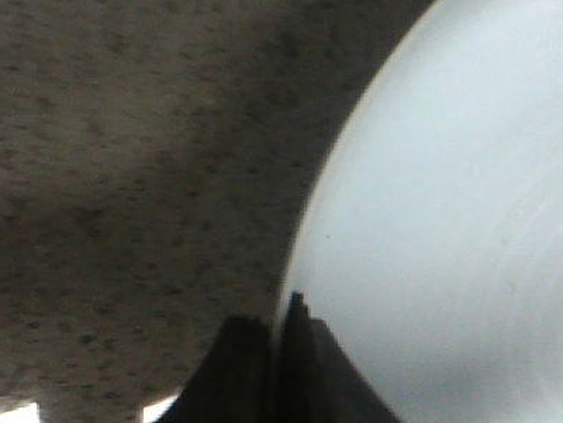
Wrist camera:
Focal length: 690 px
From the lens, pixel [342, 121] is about 0.207 m away.
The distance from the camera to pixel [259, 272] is 0.199 m.
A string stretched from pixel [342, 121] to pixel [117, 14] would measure 0.071 m.
